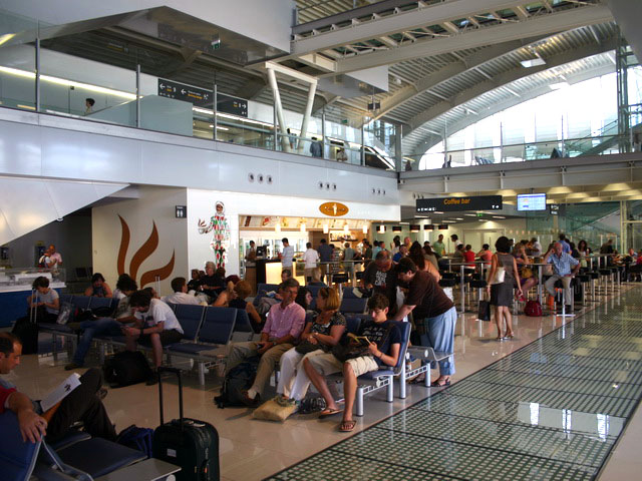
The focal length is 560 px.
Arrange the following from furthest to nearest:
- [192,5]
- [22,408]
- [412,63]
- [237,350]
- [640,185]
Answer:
1. [412,63]
2. [640,185]
3. [192,5]
4. [237,350]
5. [22,408]

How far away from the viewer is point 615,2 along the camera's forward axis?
16.7 feet

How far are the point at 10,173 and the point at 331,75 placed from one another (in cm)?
1110

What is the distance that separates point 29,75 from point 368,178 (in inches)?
459

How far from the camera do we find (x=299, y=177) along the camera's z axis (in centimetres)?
1653

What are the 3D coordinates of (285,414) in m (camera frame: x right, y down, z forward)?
(-0.33, 1.60, 5.12)

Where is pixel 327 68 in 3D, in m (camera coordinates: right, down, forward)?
(0.21, -5.51, 17.83)

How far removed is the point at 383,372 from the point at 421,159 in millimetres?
16379

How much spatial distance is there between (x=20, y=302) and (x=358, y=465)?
9.70m

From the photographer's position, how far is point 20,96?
34.3 ft

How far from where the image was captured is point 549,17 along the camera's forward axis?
13867 millimetres

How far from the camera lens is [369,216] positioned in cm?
2006

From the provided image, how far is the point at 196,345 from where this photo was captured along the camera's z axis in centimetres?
692

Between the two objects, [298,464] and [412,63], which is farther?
[412,63]

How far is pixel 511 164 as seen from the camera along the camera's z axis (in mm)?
18531

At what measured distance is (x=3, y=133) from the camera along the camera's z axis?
10078mm

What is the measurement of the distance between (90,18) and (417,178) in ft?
41.6

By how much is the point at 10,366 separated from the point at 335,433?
269cm

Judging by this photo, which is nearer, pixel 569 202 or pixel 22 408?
pixel 22 408

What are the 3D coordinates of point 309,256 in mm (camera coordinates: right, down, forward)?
(-335, 451, 16172)

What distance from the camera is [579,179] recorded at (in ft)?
57.0

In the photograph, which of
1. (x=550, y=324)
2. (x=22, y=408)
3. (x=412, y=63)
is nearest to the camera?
(x=22, y=408)

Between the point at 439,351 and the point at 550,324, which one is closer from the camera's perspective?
the point at 439,351
